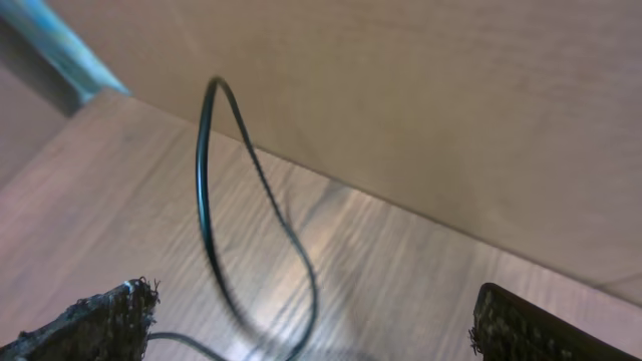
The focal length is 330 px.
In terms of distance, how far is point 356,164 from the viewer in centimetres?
30.5

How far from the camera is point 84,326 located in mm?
66

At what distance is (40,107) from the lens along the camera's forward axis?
0.419 meters

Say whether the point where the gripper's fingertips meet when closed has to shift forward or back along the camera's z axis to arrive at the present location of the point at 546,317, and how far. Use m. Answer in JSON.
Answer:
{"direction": "back", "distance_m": 0.024}

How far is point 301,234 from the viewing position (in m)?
0.343

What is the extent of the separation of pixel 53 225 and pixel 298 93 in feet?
1.139

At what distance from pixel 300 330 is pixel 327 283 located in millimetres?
49

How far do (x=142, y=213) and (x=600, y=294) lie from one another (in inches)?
18.36

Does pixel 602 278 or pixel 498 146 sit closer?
pixel 498 146

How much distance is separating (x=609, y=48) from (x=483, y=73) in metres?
0.048

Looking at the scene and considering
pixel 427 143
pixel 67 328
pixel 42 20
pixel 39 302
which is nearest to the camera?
pixel 67 328

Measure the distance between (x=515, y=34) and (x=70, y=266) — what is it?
0.448 m

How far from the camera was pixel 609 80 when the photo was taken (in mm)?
138

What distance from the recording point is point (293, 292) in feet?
1.041

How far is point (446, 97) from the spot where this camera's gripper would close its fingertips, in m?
0.146

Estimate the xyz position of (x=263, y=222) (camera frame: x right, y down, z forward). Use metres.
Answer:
(-0.059, 0.047, 0.354)

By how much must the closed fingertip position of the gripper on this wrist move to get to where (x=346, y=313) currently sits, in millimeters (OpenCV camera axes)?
(27, 91, 208)

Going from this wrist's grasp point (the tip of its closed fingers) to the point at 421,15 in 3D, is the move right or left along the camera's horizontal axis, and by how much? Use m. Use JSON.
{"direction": "right", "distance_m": 0.050}

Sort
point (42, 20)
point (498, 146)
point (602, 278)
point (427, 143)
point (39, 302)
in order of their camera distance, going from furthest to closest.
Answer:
point (42, 20) → point (39, 302) → point (602, 278) → point (427, 143) → point (498, 146)

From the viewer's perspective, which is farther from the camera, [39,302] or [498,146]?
[39,302]

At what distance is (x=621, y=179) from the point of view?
0.579 feet

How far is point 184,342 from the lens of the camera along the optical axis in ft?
1.006

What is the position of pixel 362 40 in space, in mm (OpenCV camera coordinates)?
(25, -78, 183)

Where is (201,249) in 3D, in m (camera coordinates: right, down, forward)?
(-0.125, 0.076, 0.348)

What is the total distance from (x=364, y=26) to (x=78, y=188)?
1.338 ft

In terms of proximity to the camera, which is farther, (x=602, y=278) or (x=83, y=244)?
(x=83, y=244)

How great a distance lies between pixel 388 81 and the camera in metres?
0.200
